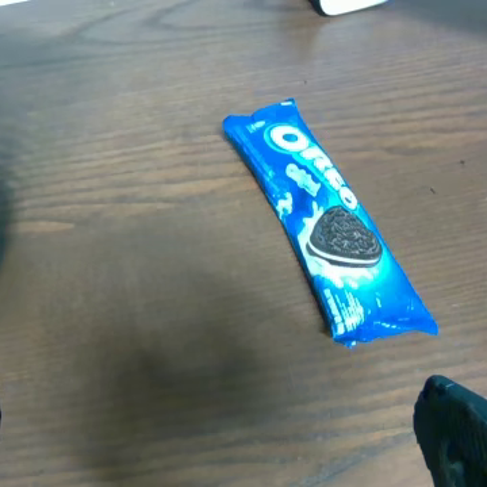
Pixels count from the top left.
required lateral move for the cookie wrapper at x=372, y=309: right
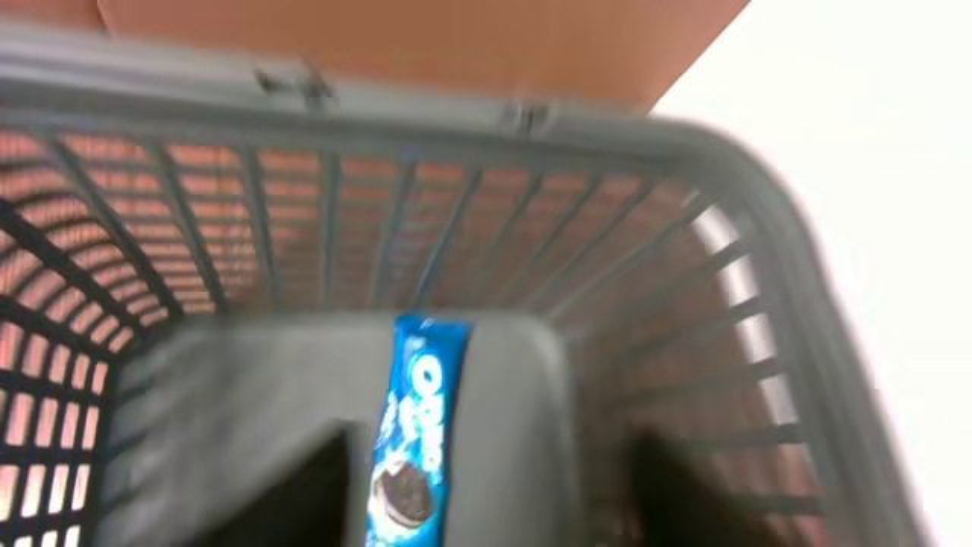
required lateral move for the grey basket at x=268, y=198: left
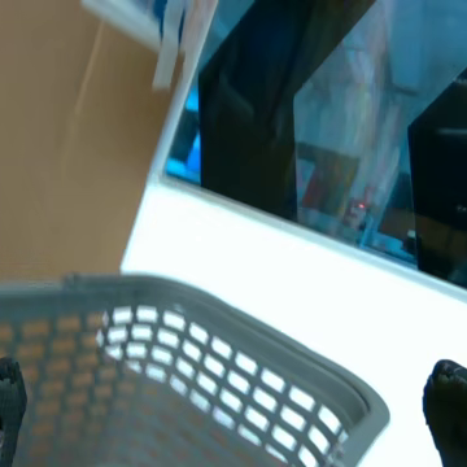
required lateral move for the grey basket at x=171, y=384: left
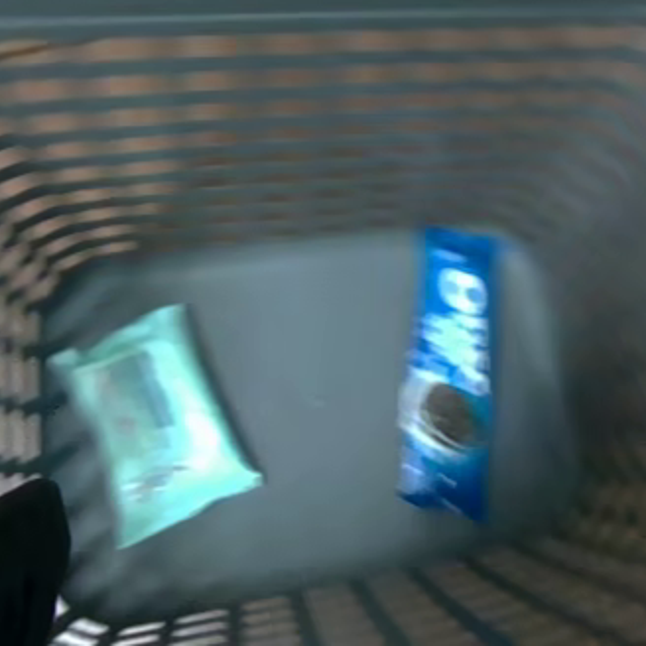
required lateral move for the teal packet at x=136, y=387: left
